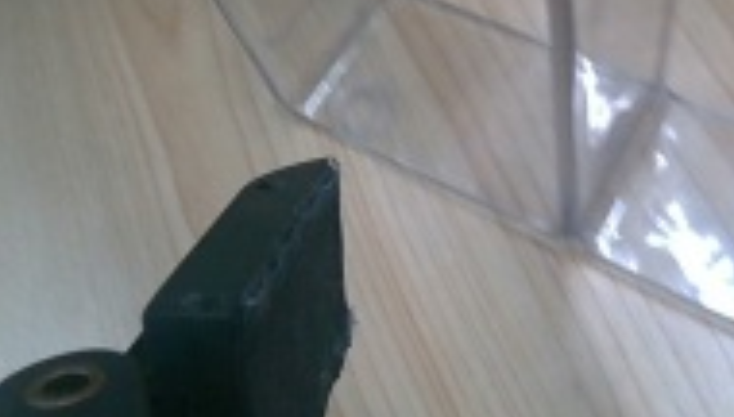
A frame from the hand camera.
The scene depth at point x=52, y=152 is 22.8 cm.
The scene depth at point x=480, y=333 is 18.2 cm.
The scene depth at point x=249, y=380 is 7.2 cm.
The scene depth at point x=403, y=13 is 22.1 cm.
The scene depth at point x=110, y=291 is 20.8 cm.
The scene depth at point x=724, y=48 is 19.5 cm.
The depth of point x=48, y=260 is 21.5 cm.
